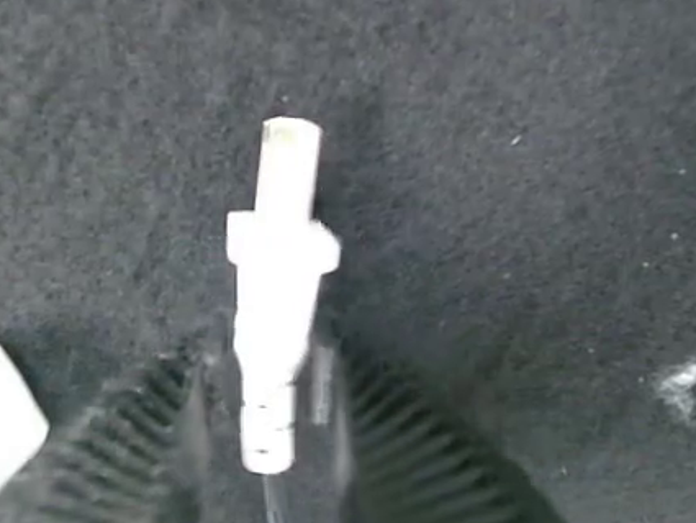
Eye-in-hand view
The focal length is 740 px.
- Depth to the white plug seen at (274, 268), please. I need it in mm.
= 111
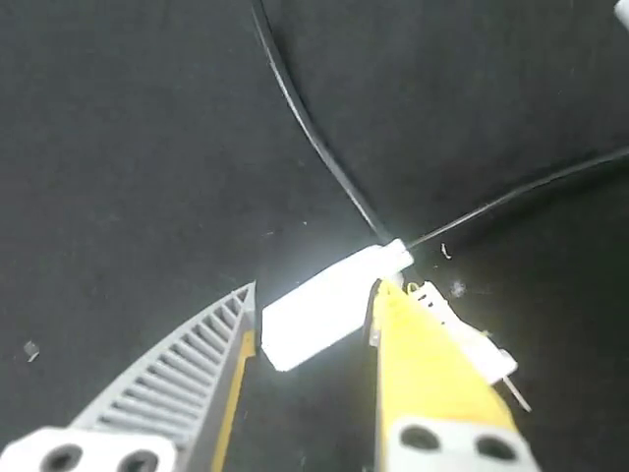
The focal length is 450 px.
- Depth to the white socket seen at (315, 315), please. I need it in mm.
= 144
